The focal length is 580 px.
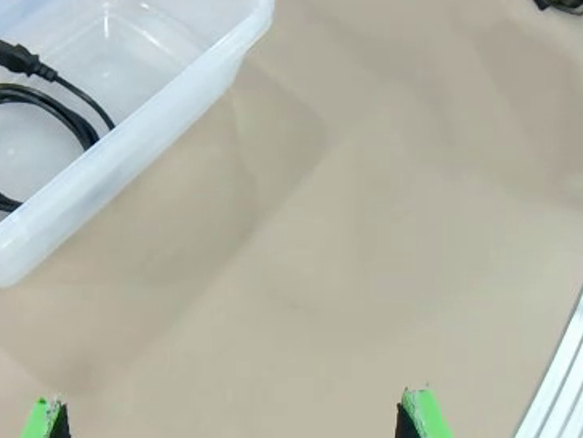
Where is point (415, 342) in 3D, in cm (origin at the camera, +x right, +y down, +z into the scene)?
(10.4, 10.1, 46.7)

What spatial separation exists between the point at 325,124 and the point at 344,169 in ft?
0.163

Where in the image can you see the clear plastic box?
(252, 0)

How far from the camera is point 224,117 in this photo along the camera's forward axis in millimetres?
519

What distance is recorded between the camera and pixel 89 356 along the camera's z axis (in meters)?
0.401

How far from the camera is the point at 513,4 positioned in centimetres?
71.3

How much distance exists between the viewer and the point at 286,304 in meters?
0.456

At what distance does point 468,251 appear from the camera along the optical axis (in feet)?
1.702

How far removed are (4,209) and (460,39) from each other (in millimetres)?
525

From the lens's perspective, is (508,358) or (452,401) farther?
(508,358)

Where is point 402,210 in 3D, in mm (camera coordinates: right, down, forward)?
(100, -8, 520)

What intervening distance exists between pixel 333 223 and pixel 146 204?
158 mm

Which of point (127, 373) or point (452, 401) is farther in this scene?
point (452, 401)

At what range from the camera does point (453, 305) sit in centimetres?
49.1

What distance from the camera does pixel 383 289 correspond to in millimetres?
481

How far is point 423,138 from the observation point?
0.564 meters
